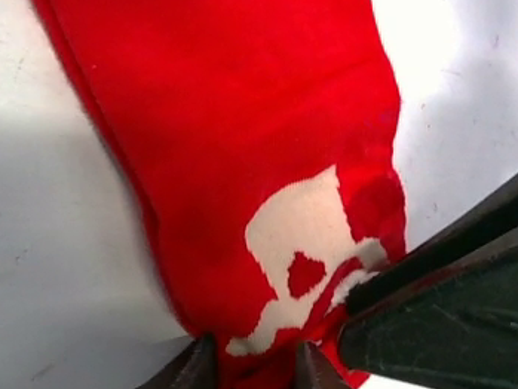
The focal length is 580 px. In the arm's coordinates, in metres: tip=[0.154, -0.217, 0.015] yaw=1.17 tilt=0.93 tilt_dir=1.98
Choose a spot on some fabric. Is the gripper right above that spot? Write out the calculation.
Fabric: pixel (220, 48)
Going straight down, the gripper lands at: (237, 343)
Error right in the image ≈ -0.003 m
Error up in the image ≈ 0.074 m
Image right, in the arm's axes = (cos(yaw), sin(yaw)) = (cos(1.17), sin(1.17)) = (0.390, 0.921)
Image up, in the arm's axes = (-sin(yaw), cos(yaw)) = (-0.921, 0.390)
Move = error right × image right + error up × image up = -0.003 × (0.390, 0.921) + 0.074 × (-0.921, 0.390) = (-0.069, 0.026) m
Goal = tip + move = (0.154, -0.217) + (-0.069, 0.026) = (0.085, -0.191) m
Length of the move = √((-0.069)² + 0.026²) = 0.074 m
Lined up (within 0.02 m)? 0.074 ≥ 0.02, so no
